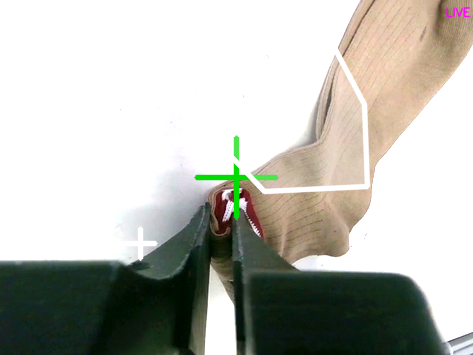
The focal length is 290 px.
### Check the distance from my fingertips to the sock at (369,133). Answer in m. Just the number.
0.117

